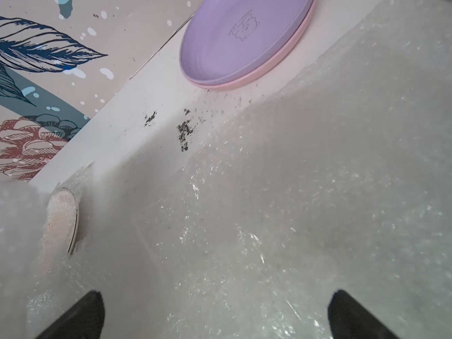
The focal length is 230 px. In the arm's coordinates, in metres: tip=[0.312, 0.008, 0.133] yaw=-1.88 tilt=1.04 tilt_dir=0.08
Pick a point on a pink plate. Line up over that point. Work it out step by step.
Pink plate: pixel (249, 80)
Where the gripper would land: (298, 300)
Error right in the image ≈ -0.022 m
Error up in the image ≈ 0.222 m
Image right, in the arm's axes = (cos(yaw), sin(yaw)) = (cos(-1.88), sin(-1.88)) = (-0.304, -0.953)
Image up, in the arm's axes = (-sin(yaw), cos(yaw)) = (0.953, -0.304)
Move = error right * image right + error up * image up = -0.022 * (-0.304, -0.953) + 0.222 * (0.953, -0.304) = (0.218, -0.047) m
New position = tip + move = (0.312, 0.008) + (0.218, -0.047) = (0.530, -0.039) m
Distance to move = sqrt(0.218^2 + (-0.047)^2) = 0.223 m
Lined up before moving (within 0.02 m)? 0.223 >= 0.02, so no
